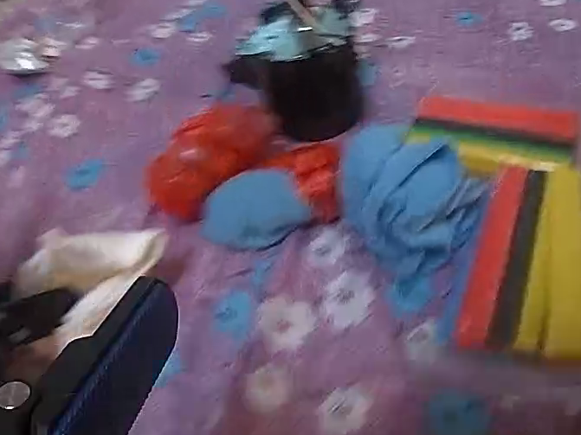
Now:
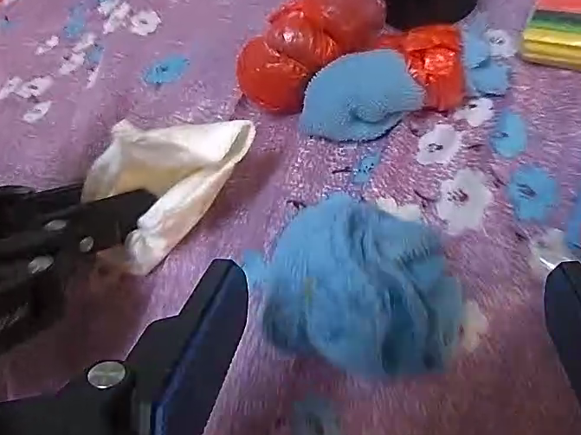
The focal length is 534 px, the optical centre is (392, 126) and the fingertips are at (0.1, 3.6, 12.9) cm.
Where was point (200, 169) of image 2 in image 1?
[117, 272]
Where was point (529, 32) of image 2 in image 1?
[410, 138]
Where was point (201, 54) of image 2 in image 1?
[116, 160]
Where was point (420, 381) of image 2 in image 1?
out of view
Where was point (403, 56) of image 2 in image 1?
[293, 175]
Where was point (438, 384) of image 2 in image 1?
out of view
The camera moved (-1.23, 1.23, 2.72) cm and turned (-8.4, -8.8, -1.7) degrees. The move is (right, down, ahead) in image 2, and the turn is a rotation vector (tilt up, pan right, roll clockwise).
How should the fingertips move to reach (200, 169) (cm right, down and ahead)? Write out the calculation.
Match in image 1: (117, 272)
Lens distortion: too large to triangulate
Depth ~ 18.4 cm
Right of the camera ~ -7.0 cm
Down from the camera ~ 1.5 cm
Offset = (right, down, depth) - fingertips = (-7.0, 1.5, 18.4) - (0.1, 3.6, 12.9) = (-7.1, -2.1, 5.5) cm
Between the fingers? no
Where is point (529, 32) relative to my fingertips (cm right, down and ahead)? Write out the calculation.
Match in image 1: (410, 138)
Lens distortion: too large to triangulate
Depth ~ 21.9 cm
Right of the camera ~ 5.8 cm
Down from the camera ~ -4.0 cm
Offset = (right, down, depth) - fingertips = (5.8, -4.0, 21.9) - (0.1, 3.6, 12.9) = (5.7, -7.6, 9.0) cm
Between the fingers? no
